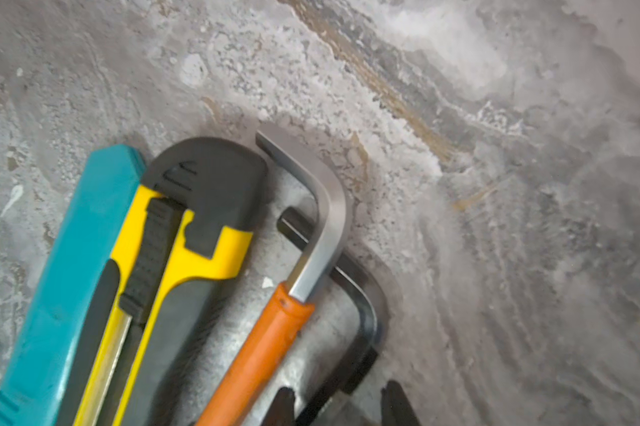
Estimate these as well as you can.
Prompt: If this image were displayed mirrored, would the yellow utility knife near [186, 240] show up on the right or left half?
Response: right

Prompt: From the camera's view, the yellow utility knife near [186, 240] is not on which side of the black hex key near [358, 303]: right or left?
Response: right

